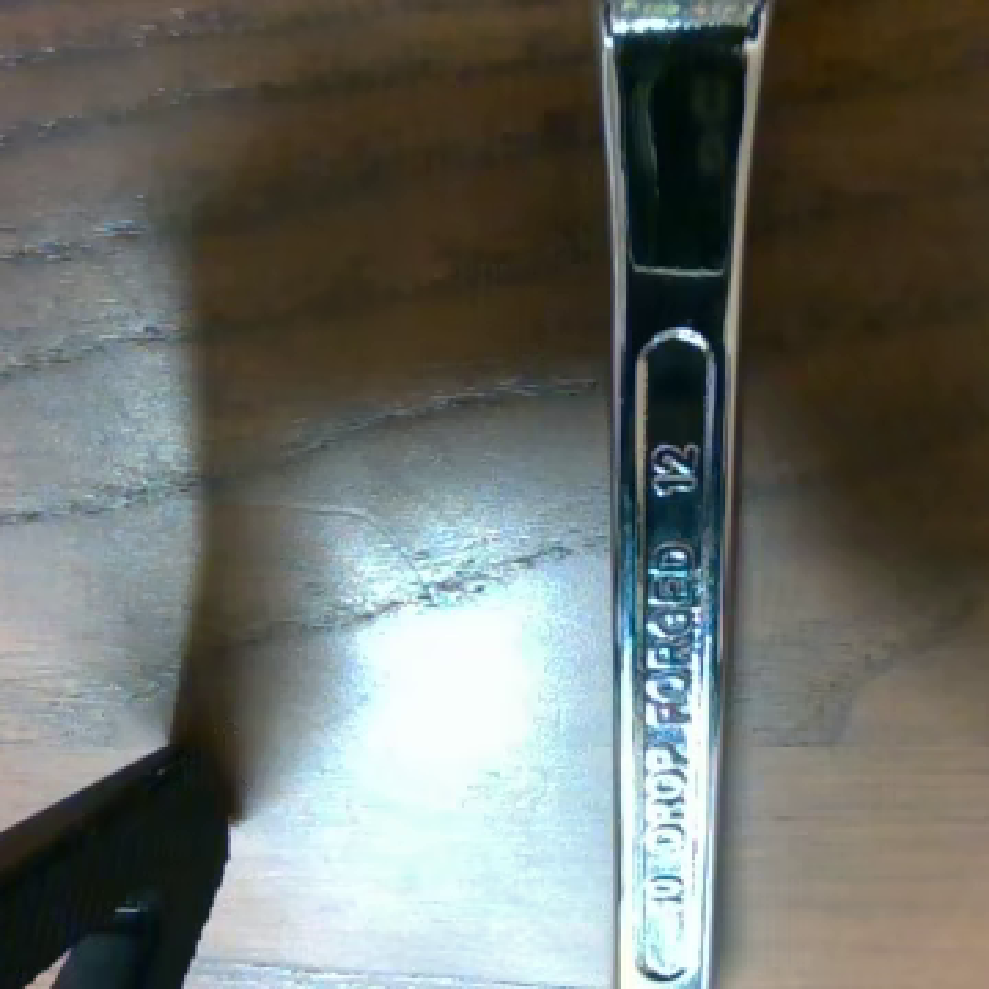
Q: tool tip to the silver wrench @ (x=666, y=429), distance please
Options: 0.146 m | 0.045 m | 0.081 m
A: 0.045 m
